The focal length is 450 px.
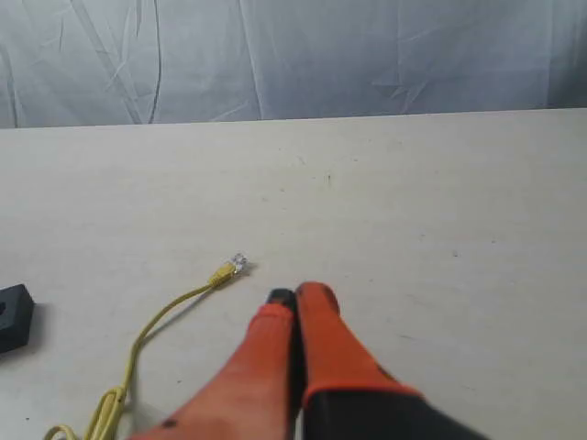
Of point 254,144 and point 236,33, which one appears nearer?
point 254,144

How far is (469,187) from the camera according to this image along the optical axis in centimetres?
48.5

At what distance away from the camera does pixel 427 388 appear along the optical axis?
296 mm

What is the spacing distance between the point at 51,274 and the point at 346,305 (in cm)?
28.5

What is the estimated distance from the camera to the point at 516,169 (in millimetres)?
505

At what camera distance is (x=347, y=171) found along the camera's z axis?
545mm

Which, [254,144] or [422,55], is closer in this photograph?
[254,144]

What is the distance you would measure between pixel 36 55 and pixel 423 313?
868 mm

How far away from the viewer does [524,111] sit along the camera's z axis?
0.63m

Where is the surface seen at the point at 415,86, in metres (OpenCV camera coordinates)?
(0.208, -0.193, 0.766)

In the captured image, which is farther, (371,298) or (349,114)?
(349,114)

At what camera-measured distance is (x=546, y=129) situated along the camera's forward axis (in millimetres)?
573

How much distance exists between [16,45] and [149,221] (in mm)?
606

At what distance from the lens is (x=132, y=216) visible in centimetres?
51.1

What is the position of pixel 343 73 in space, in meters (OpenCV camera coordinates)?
(0.087, -0.219, 0.778)

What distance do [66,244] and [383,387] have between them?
0.48m

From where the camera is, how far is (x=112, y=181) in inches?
23.21

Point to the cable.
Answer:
[223,274]
